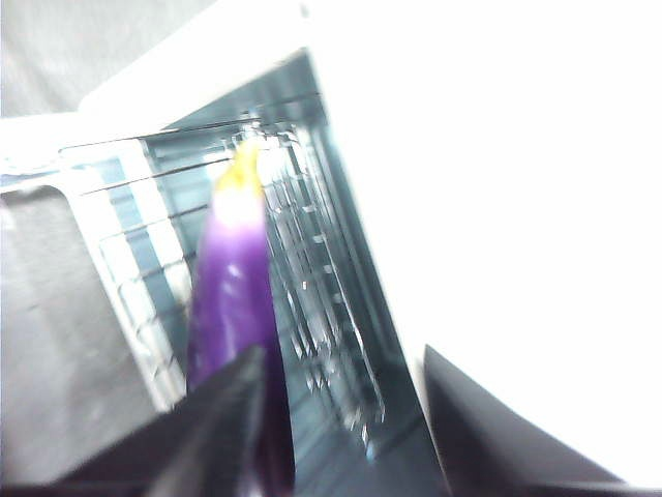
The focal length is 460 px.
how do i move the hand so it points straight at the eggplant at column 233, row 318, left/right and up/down Left 3 cm, up 1 cm
